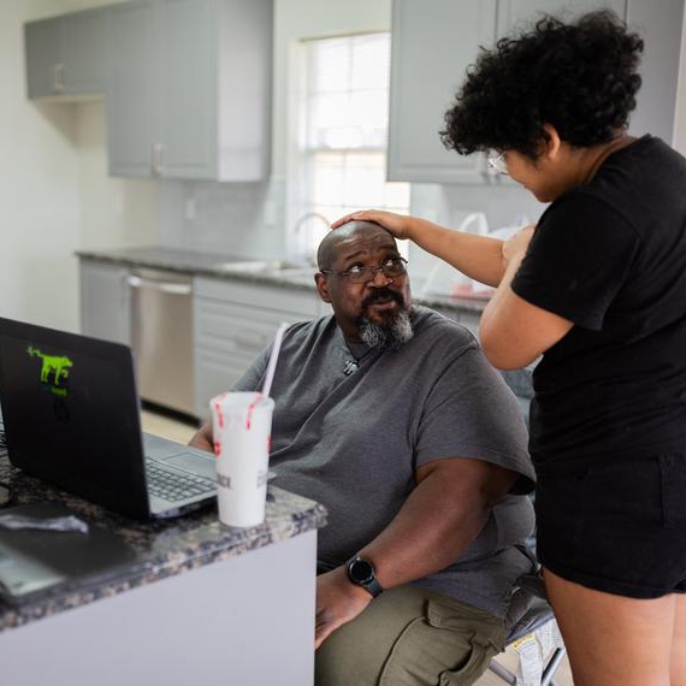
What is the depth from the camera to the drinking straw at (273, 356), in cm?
134.1
